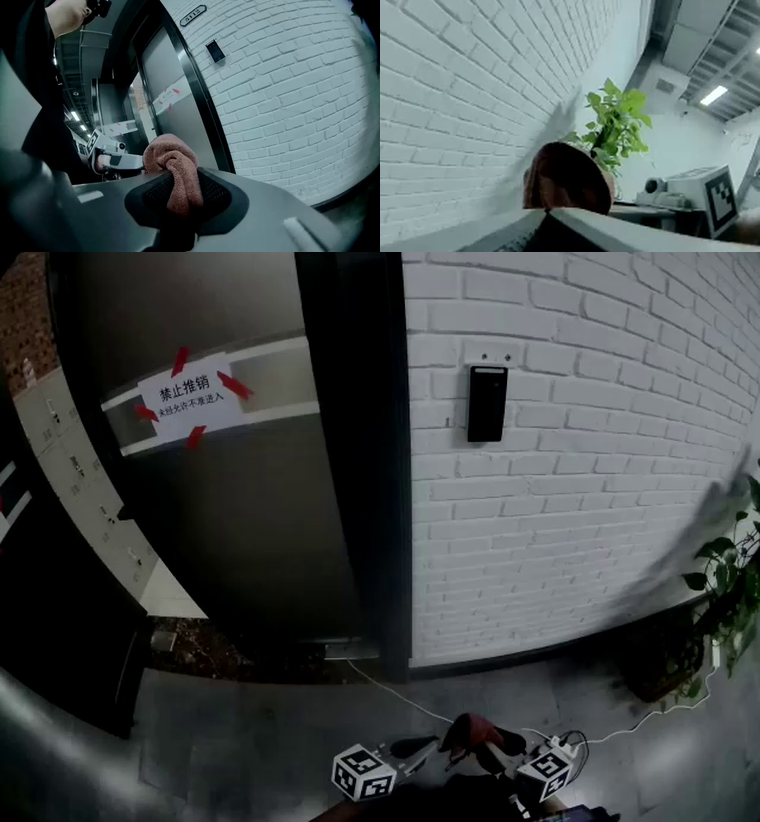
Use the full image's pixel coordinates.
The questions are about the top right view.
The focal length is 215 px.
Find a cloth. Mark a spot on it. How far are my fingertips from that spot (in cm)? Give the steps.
Where the fingertips would meet: pixel (563, 209), depth ≈ 11.0 cm
Cloth: pixel (568, 176), depth ≈ 17.4 cm
Forward = object depth − fingertip depth = 17.4 − 11.0 = 6.4 cm
Right of the fingertips ≈ 0.9 cm
Down from the fingertips ≈ 0.2 cm
Straight-line distance = √(forward² + right² + down²) = √(6.4² + 0.9² + 0.2²) = 6.5 cm
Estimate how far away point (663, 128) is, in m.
4.815
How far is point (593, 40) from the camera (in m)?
1.408
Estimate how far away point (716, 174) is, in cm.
18.9
